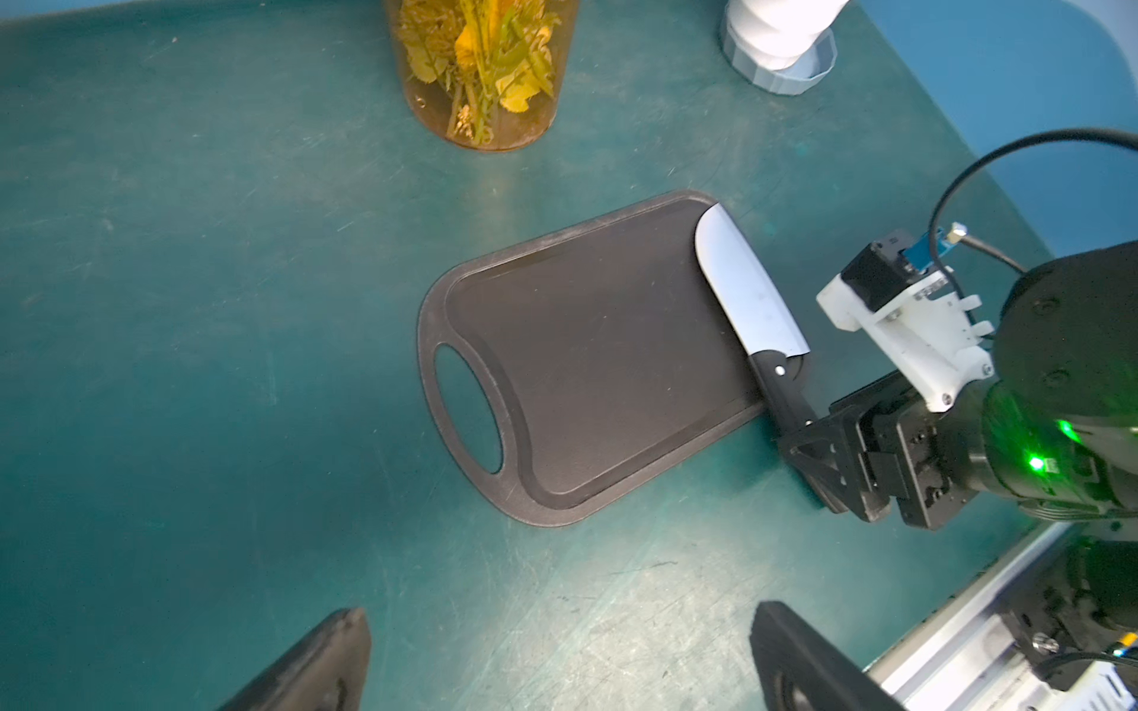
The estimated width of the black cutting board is 9.8 inches.
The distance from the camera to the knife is 13.4 inches.
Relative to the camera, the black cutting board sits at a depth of 12.5 inches.
